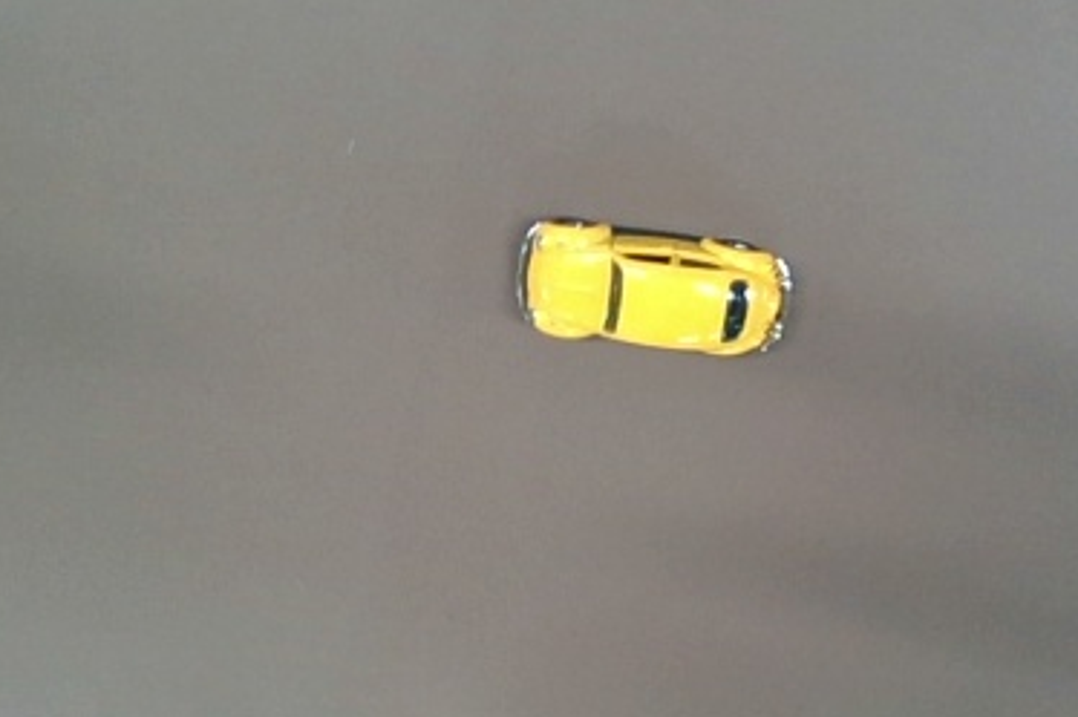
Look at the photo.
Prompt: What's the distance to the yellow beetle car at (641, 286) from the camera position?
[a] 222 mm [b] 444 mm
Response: [b]

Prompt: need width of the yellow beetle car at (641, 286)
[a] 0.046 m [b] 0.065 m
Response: [a]

